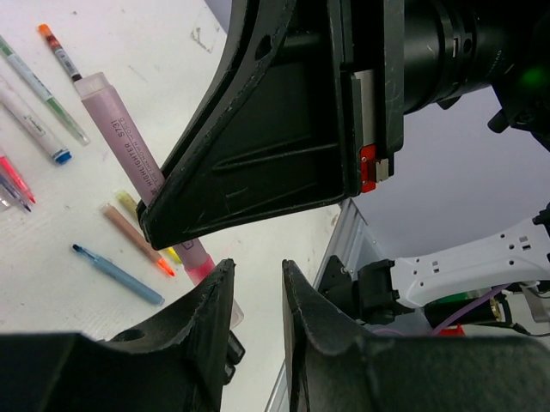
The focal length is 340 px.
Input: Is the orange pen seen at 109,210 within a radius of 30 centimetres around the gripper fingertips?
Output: yes
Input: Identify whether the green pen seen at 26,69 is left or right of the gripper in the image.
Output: left
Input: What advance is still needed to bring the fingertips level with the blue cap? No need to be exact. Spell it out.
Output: seventeen centimetres
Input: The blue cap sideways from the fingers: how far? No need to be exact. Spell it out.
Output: left twenty centimetres
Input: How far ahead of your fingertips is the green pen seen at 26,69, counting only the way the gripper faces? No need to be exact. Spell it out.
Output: twenty-four centimetres
